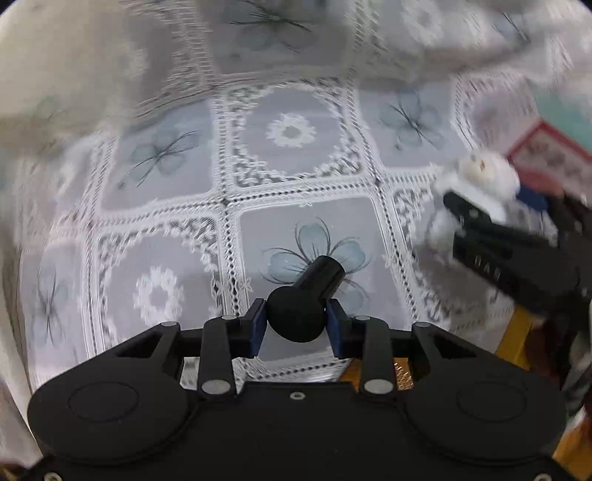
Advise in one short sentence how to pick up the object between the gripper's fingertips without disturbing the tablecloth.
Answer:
Close the fingers gently around its sides and lift it straight up so the cloth doesn't get pinched or dragged.
Which one is deeper in the image, pixel column 415, row 27 or the spot near column 302, row 303? Tell me briefly.
Answer:
Pixel column 415, row 27 is more distant.
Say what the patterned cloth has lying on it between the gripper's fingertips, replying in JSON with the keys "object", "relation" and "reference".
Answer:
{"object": "black object with a rounded end", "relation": "on", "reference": "patterned cloth"}
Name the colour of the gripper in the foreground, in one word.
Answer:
Black
